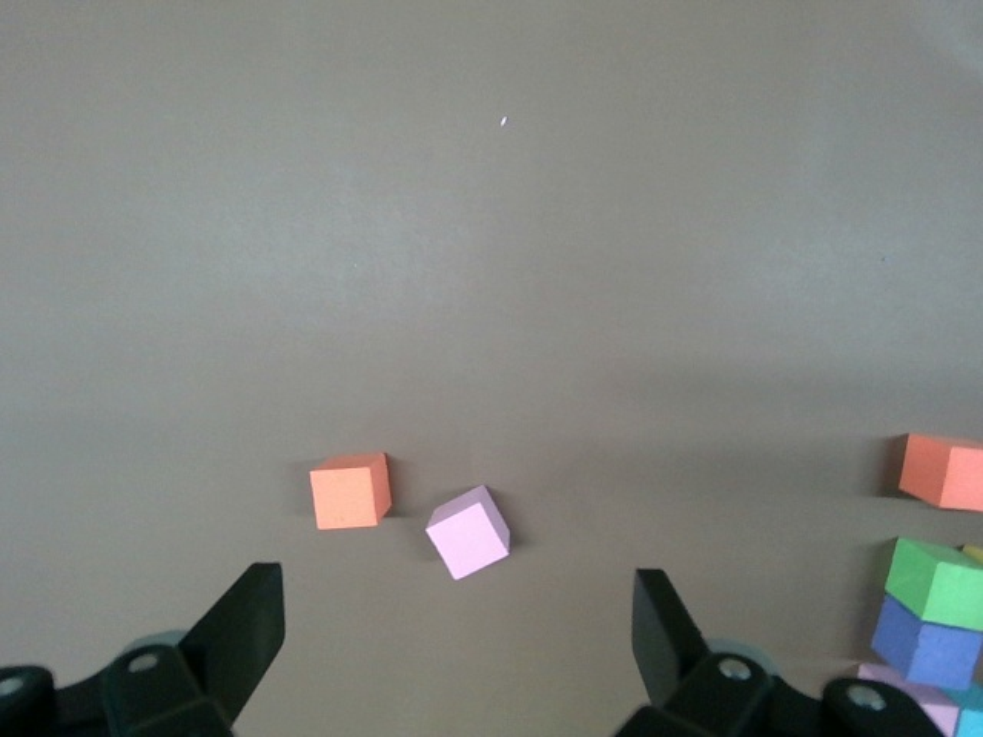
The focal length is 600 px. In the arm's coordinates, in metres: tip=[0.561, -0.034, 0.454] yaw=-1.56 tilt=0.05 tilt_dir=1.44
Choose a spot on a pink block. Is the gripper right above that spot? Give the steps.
Pink block: pixel (466, 528)
Going straight down, the gripper lands at: (508, 398)
Offset right in the picture ≈ -0.041 m
Offset up in the picture ≈ -0.121 m
Picture right, in the arm's axes = (cos(yaw), sin(yaw)) = (cos(-1.56), sin(-1.56)) = (0.011, -1.000)
Picture up, in the arm's axes = (-sin(yaw), cos(yaw)) = (1.000, 0.011)
Move = offset right × picture right + offset up × picture up = -0.041 × (0.011, -1.000) + (-0.121) × (1.000, 0.011) = (-0.121, 0.040) m
Target = tip + move = (0.561, -0.034) + (-0.121, 0.040) = (0.440, 0.006) m
Length of the move = √((-0.121)² + 0.040²) = 0.127 m
Lined up (within 0.02 m)? 0.127 ≥ 0.02, so no
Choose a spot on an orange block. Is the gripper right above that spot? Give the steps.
Orange block: pixel (349, 484)
Going straight down, the gripper lands at: (508, 398)
Offset right in the picture ≈ -0.155 m
Offset up in the picture ≈ -0.076 m
Picture right, in the arm's axes = (cos(yaw), sin(yaw)) = (cos(-1.56), sin(-1.56)) = (0.011, -1.000)
Picture up, in the arm's axes = (-sin(yaw), cos(yaw)) = (1.000, 0.011)
Move = offset right × picture right + offset up × picture up = -0.155 × (0.011, -1.000) + (-0.076) × (1.000, 0.011) = (-0.078, 0.154) m
Target = tip + move = (0.561, -0.034) + (-0.078, 0.154) = (0.483, 0.120) m
Length of the move = √((-0.078)² + 0.154²) = 0.173 m
Lined up (within 0.02 m)? 0.173 ≥ 0.02, so no
